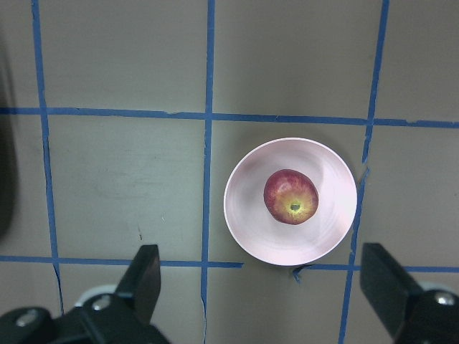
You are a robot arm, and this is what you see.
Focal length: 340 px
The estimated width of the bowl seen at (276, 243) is 19.4 cm.
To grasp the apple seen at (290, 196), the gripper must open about 6.9 cm.
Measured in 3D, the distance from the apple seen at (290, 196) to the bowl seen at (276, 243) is 11.5 cm.
